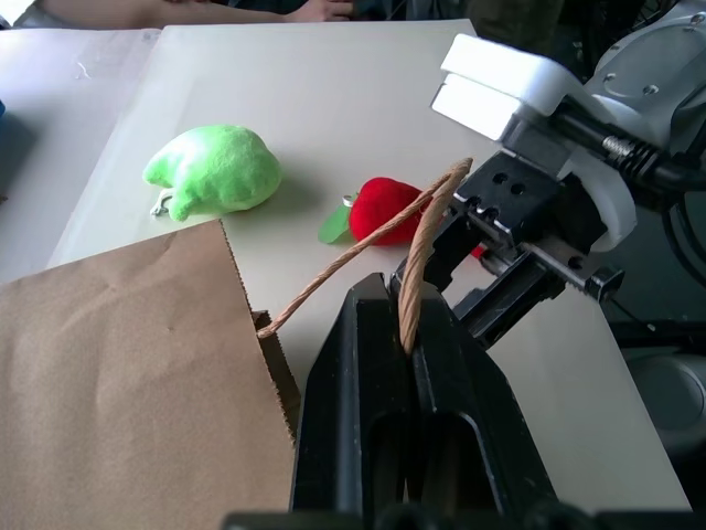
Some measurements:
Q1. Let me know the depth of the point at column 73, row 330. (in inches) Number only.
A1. 5.8

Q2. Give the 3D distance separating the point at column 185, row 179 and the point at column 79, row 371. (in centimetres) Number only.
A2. 18.1

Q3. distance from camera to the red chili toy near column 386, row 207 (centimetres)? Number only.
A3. 28.3

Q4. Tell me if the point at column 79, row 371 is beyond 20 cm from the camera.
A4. No

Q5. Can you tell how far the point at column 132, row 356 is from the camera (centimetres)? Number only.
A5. 13.4

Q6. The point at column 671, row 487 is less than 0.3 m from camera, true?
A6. Yes

